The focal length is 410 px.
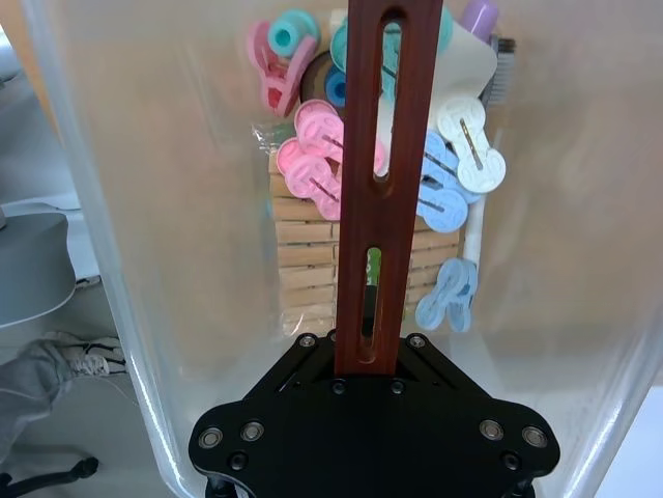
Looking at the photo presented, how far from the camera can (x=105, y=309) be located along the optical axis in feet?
3.485

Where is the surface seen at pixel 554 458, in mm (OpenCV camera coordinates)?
(57, 53, 102)

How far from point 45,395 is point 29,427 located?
0.514 meters

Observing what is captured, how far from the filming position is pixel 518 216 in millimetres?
311

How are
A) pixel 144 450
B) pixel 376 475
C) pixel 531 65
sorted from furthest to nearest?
pixel 144 450 → pixel 531 65 → pixel 376 475

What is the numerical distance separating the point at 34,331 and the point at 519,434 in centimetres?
134.7

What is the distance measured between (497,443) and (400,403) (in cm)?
2.7

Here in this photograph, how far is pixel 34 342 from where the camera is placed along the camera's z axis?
1.057m

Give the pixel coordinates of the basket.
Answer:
[105,260]

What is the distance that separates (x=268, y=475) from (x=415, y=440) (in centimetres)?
3.9

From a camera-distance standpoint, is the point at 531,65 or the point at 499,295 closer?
the point at 531,65

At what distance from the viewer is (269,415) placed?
11.5 centimetres

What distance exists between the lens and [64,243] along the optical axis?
1.385ft

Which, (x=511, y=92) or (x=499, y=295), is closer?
(x=511, y=92)

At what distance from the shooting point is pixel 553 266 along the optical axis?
12.71 inches

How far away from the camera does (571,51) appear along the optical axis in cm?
25.8

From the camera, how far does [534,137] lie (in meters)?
0.284

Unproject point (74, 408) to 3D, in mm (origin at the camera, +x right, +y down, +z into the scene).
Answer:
(-795, 494, 1252)
